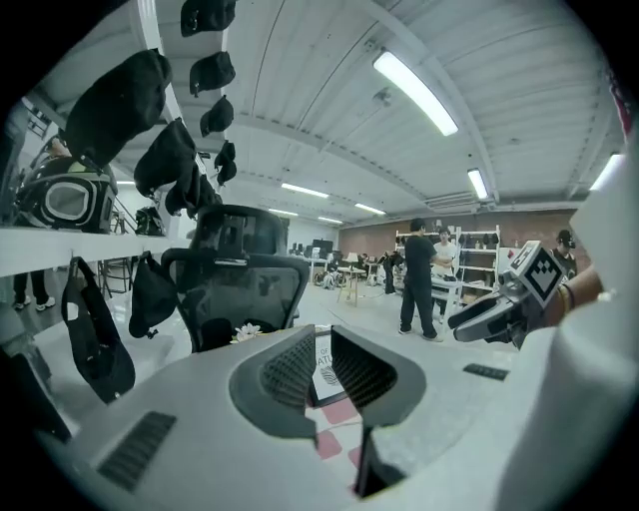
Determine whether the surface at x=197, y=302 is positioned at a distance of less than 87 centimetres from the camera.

yes

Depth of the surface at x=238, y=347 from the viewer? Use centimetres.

approx. 6.8 centimetres

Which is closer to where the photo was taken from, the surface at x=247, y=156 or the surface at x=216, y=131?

the surface at x=216, y=131

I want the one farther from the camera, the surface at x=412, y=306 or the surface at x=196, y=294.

the surface at x=412, y=306

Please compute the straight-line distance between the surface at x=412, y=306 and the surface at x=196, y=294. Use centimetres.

approx. 231.3 centimetres

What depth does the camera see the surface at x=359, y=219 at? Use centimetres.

approx. 522.1 centimetres

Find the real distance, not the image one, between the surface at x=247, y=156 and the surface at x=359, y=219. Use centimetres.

approx. 398.2 centimetres

